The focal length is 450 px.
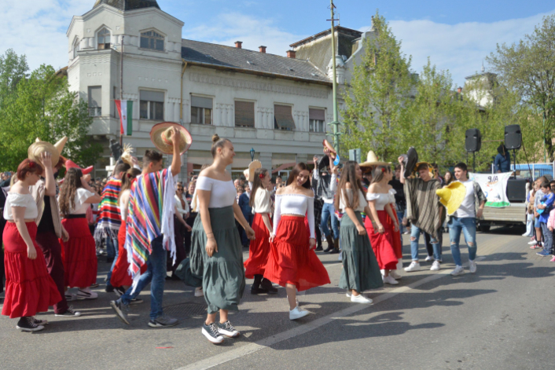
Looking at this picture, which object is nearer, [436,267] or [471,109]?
[436,267]

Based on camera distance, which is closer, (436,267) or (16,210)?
(16,210)

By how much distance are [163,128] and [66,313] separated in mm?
2644

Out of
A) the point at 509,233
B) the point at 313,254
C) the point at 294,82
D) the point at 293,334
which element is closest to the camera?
the point at 293,334

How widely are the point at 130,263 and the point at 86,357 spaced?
110 cm

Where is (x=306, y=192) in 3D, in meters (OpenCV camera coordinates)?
(0.36, 0.09, 5.50)

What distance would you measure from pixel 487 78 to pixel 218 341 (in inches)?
1368

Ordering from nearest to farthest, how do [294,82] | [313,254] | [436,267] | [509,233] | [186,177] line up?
[313,254], [436,267], [509,233], [186,177], [294,82]

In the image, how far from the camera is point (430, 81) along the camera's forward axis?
27209mm

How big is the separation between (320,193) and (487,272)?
4132mm

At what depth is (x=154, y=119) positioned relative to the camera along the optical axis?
25541mm

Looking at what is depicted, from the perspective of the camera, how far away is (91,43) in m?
24.5

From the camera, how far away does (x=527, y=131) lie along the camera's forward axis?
102 ft

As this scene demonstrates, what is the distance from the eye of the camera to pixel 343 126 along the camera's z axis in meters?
26.4

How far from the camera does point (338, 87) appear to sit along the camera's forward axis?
32.3 m

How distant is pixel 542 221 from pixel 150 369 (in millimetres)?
9026

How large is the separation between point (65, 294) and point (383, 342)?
4.36 m

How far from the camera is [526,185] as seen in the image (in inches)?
506

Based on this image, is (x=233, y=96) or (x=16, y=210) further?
(x=233, y=96)

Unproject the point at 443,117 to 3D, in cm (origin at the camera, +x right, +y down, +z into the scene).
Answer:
(1052, -428, 2832)

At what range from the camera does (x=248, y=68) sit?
2926 centimetres

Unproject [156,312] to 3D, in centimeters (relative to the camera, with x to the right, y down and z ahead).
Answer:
(-132, 138, 483)

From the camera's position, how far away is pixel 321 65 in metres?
34.4
